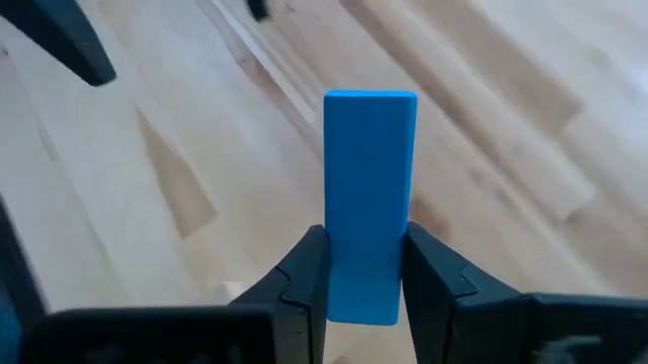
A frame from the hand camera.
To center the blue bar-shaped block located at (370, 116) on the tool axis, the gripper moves 0.000 m to the right and 0.042 m up.
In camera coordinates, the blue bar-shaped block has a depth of 0.087 m.
